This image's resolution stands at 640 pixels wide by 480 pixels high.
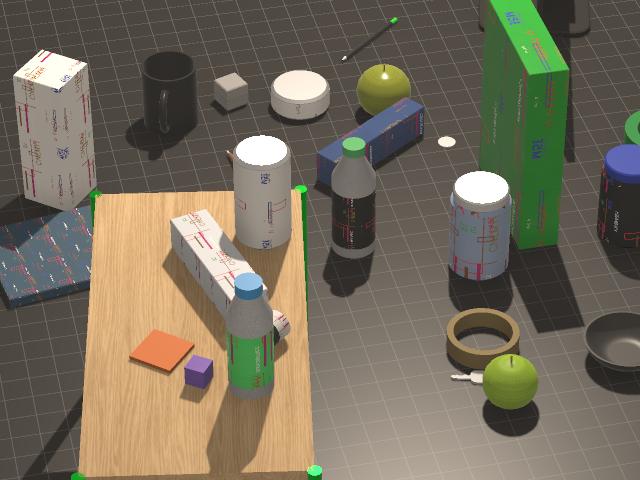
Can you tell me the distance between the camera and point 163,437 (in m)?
2.549

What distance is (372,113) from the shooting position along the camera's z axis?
3.465 metres

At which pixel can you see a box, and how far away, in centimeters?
[376,136], 336.9 centimeters

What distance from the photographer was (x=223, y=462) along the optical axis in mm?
2518

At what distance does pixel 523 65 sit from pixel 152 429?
808 mm

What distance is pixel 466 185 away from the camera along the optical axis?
314.0cm

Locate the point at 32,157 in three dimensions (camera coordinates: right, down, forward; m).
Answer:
(-0.393, -0.113, 3.283)

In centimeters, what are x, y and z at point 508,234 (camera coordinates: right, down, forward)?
(24.8, -0.7, 316.6)

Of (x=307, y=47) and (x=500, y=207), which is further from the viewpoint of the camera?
(x=307, y=47)

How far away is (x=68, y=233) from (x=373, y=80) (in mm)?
509

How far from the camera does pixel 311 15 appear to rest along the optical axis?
3.704 m

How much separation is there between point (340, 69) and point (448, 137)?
235 millimetres

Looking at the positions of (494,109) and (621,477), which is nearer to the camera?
(621,477)

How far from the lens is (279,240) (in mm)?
2797

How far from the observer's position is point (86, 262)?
3202 millimetres

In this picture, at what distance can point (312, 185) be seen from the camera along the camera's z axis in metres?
3.358

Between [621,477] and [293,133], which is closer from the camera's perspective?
[621,477]

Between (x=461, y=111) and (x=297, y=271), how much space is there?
0.796 meters
